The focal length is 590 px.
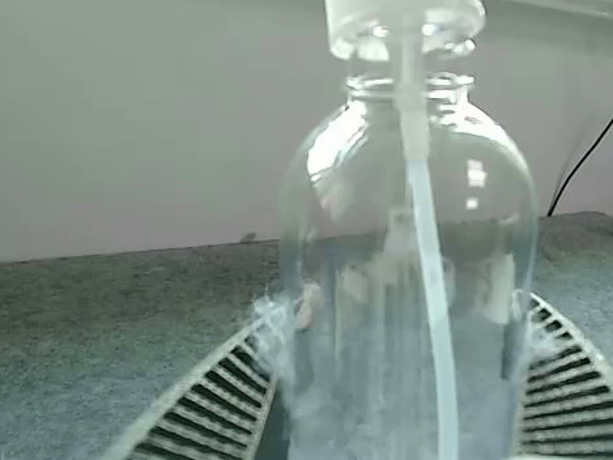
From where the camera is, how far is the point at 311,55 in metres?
0.492

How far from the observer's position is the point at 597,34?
597 mm

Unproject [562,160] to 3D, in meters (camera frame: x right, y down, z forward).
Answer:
(0.292, -0.080, 0.657)

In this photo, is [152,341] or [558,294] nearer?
[152,341]

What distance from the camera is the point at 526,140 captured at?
621mm

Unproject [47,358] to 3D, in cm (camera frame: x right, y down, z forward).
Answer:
(-15.6, 7.8, 37.0)

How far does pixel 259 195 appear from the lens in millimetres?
523

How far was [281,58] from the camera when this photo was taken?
1.582ft

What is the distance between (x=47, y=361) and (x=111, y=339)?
4.1cm

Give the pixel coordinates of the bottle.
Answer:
(370, 301)

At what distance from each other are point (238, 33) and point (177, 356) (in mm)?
246

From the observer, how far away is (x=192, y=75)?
45.7 centimetres

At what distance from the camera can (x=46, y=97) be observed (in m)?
0.421

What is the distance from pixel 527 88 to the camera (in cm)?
59.1

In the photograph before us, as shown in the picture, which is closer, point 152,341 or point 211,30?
point 152,341

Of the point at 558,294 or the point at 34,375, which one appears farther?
the point at 558,294

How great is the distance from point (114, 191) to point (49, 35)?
119mm

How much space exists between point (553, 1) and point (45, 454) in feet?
1.709
